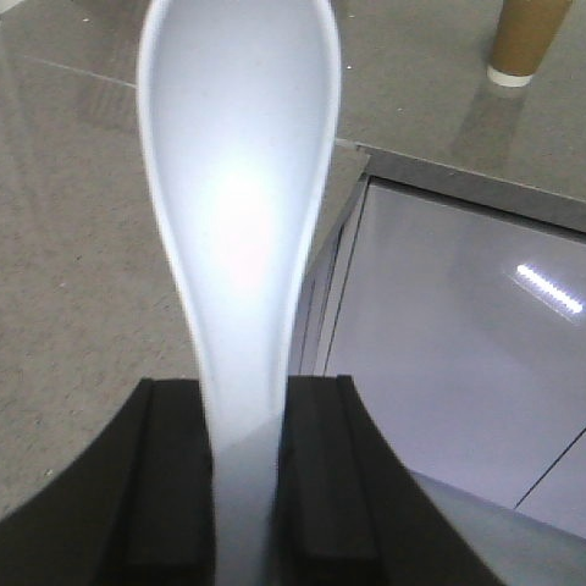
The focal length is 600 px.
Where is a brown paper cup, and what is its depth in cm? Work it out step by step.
Location: (529, 25)
Edges: (498, 23), (547, 48)
Size in the image = √((547 − 498)² + (48 − 23)²) = 55 px
Physical size ≈ 7.0 cm
Depth = focal length × physical size ÷ size in the image = 600 × 7.0 ÷ 55 = 76.4 cm
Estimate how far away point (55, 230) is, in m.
0.61
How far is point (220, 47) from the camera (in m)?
0.10
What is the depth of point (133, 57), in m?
0.83
